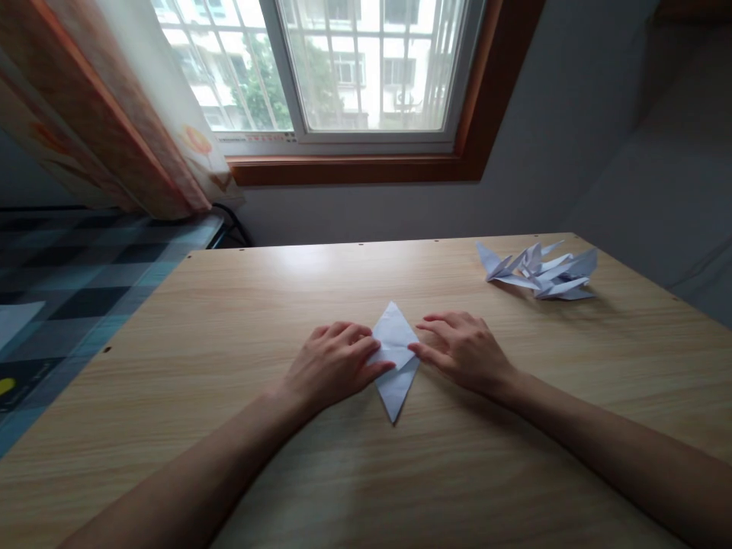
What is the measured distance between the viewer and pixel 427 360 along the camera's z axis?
0.286 m

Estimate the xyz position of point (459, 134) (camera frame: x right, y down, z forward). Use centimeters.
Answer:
(34.6, -68.3, 87.4)

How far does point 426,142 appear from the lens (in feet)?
2.999

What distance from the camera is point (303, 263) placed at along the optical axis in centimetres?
49.6

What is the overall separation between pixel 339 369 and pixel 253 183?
961 mm

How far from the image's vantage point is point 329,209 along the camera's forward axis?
3.511 ft

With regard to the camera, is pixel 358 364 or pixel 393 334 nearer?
pixel 358 364

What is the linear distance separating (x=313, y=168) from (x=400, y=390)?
0.920 meters

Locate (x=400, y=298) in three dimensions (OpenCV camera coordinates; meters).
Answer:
(0.059, 0.054, 0.407)

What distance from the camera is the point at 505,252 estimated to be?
57.5 centimetres

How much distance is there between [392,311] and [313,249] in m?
0.269

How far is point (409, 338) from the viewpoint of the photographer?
0.332 metres

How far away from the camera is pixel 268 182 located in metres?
0.927

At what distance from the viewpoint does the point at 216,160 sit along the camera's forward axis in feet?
2.734

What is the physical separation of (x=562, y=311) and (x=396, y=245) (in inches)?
13.72

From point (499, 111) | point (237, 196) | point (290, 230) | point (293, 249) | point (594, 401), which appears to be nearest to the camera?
point (594, 401)

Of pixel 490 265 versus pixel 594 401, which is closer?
pixel 594 401

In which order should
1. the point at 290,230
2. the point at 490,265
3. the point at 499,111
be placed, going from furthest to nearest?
1. the point at 290,230
2. the point at 499,111
3. the point at 490,265

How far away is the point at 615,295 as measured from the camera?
1.271 ft

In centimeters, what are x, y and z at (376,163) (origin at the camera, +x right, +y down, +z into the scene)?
(3.9, -51.4, 85.6)

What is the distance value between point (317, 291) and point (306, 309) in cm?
4.7

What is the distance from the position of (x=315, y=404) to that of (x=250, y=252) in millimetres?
422

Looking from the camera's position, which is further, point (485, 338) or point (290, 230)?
point (290, 230)
